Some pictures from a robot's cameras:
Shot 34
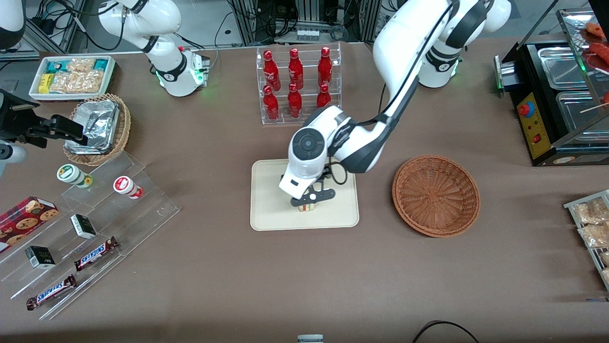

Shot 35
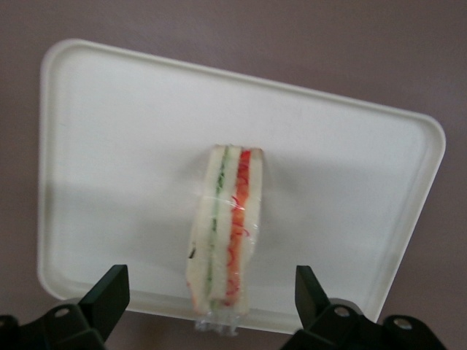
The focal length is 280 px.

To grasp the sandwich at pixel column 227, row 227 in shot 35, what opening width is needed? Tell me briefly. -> Looks like 5 cm.
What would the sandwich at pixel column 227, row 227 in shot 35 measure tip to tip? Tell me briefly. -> Probably 16 cm.
